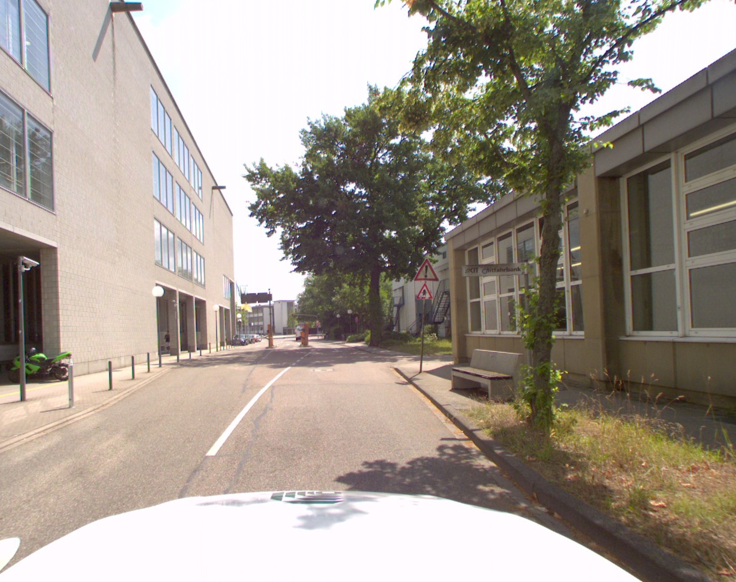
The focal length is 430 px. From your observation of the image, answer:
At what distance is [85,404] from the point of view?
28.7 feet

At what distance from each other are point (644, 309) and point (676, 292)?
4.22ft

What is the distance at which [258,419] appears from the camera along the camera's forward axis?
23.1 ft

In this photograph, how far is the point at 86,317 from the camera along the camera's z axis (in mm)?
16000

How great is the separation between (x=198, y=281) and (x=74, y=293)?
22782 mm

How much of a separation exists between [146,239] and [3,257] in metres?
9.56

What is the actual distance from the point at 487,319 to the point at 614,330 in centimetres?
637

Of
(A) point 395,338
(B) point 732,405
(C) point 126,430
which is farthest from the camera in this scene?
(A) point 395,338

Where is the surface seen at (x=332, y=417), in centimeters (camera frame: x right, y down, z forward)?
(-63, 213, 724)

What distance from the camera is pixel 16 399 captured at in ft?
31.4

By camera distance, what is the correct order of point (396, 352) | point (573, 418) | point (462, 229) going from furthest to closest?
point (396, 352)
point (462, 229)
point (573, 418)

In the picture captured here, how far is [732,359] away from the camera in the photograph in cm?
729

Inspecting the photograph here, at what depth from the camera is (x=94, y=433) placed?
628 cm

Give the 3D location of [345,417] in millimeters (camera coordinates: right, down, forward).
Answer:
(-413, 2126, 7265)

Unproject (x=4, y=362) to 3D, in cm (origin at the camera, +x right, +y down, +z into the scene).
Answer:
(-1374, 259, 1423)

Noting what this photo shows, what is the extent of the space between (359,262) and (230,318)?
3353cm

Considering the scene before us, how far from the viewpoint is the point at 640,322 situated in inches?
371

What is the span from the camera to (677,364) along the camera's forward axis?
26.9 ft

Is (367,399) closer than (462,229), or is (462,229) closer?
(367,399)

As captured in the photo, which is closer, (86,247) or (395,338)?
(86,247)

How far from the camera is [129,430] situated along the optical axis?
6.32m

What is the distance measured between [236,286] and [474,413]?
64888 millimetres

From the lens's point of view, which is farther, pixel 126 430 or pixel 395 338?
pixel 395 338
